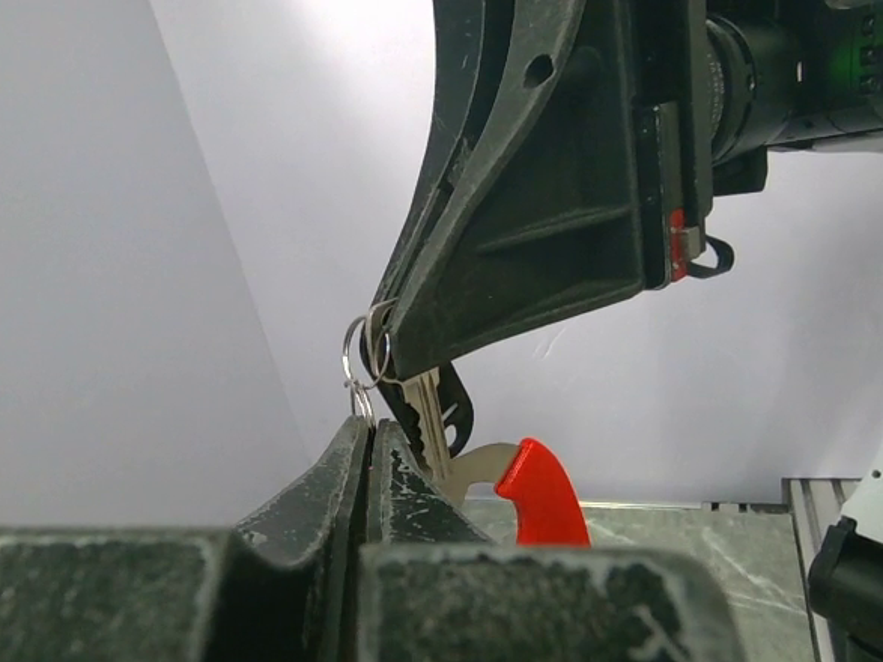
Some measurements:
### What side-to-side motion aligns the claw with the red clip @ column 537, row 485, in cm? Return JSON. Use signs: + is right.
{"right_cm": 3.9}

